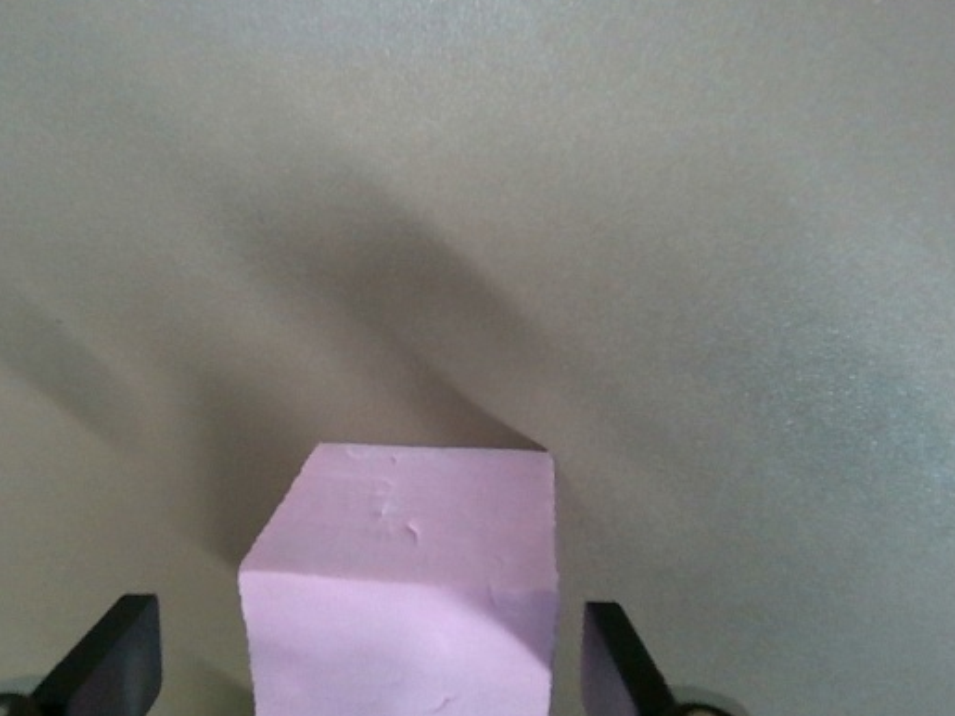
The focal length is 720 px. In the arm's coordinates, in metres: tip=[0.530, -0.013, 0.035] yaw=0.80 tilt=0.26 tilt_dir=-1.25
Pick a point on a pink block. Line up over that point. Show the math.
Pink block: at (403, 626)
Spot straight below the gripper: (372, 637)
Offset right in the picture ≈ 0.011 m
Offset up in the picture ≈ 0.018 m
Picture right, in the arm's axes = (cos(yaw), sin(yaw)) = (cos(0.80), sin(0.80)) = (0.697, 0.717)
Picture up, in the arm's axes = (-sin(yaw), cos(yaw)) = (-0.717, 0.697)
Move = offset right × picture right + offset up × picture up = 0.011 × (0.697, 0.717) + 0.018 × (-0.717, 0.697) = (-0.005, 0.020) m
Target = tip + move = (0.530, -0.013) + (-0.005, 0.020) = (0.525, 0.007) m
Length of the move = √((-0.005)² + 0.020²) = 0.021 m
Lined up to begin with (within 0.02 m)? 0.021 ≥ 0.02, so no
